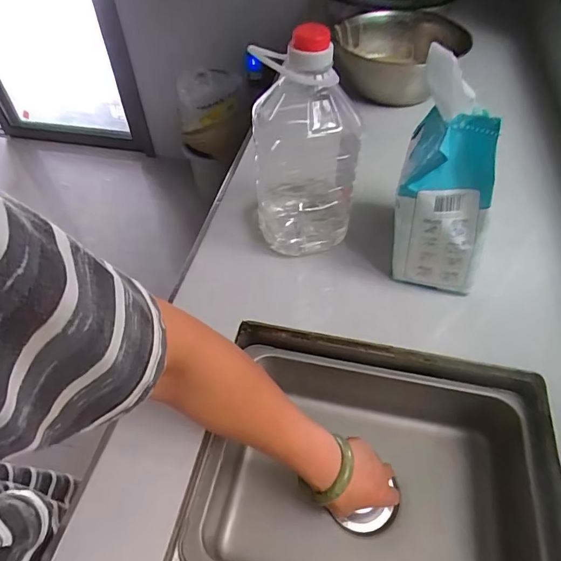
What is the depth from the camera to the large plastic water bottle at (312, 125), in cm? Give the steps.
Edge pixels: (298, 24), (313, 253)
Actual size across the line of sight ≈ 28.4 cm
Size in the image = √((313 − 298)² + (253 − 24)²) = 229 px
Focal length ≈ 430 px
Depth = focal length × actual size ÷ size in the image = 430 × 28.4 ÷ 229 = 53.3 cm
